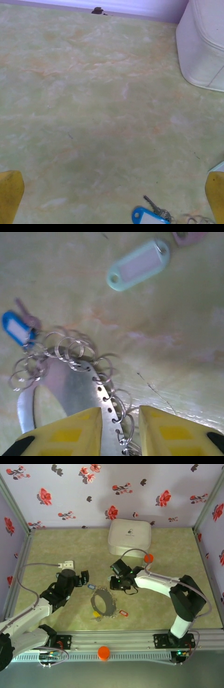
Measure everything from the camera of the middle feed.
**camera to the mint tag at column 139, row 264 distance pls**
~13.2 centimetres.

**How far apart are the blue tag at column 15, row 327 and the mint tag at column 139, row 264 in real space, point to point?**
~13.3 centimetres.

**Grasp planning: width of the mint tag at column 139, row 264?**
~2.3 centimetres.

